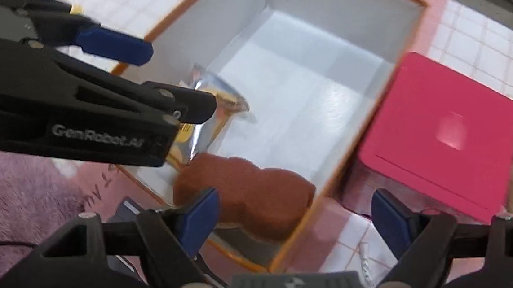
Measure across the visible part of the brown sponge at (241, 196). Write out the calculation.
Actual size ≈ 5.6 cm
Edge pixels: (231, 226), (253, 164)
Size in the image = √((253 - 231)² + (226 - 164)²) = 66 px
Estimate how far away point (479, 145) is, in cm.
23.5
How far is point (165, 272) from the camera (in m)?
0.062
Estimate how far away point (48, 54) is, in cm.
9.6
